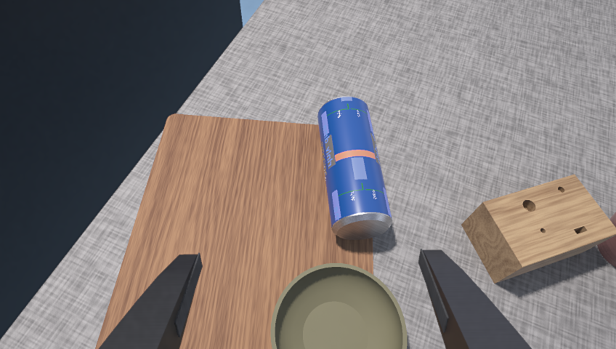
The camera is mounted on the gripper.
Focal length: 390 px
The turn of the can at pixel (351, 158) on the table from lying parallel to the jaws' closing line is 86 degrees.
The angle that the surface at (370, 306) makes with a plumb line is 57 degrees.
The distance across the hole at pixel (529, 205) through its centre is 1.1 cm.
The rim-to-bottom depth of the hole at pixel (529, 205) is 1.1 cm.
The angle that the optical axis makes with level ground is 59 degrees.
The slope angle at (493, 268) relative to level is 90 degrees.
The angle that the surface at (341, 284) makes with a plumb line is 53 degrees.
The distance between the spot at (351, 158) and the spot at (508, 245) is 14.6 cm.
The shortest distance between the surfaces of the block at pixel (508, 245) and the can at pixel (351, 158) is 7.6 cm.
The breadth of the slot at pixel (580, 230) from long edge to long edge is 0.4 cm.
